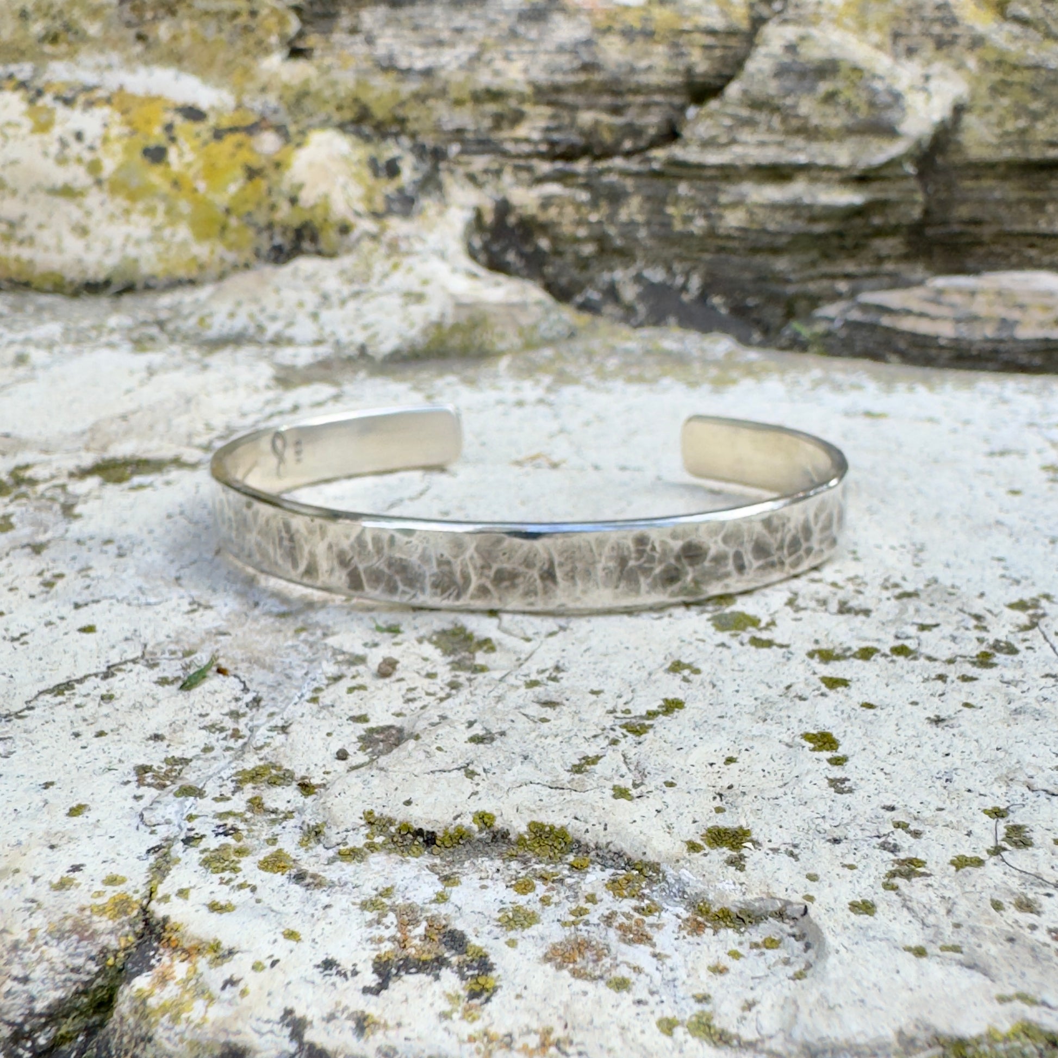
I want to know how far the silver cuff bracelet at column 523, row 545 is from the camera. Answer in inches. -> Approximately 6.3 in
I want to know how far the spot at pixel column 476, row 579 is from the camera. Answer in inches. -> Approximately 6.4 in
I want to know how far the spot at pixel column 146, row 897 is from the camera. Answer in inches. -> Approximately 5.0 in
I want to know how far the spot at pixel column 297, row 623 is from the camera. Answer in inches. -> Approximately 6.4 in
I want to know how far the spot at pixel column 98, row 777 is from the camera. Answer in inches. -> Approximately 5.4 in
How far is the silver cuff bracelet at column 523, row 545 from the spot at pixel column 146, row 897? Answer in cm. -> Approximately 5.1 cm
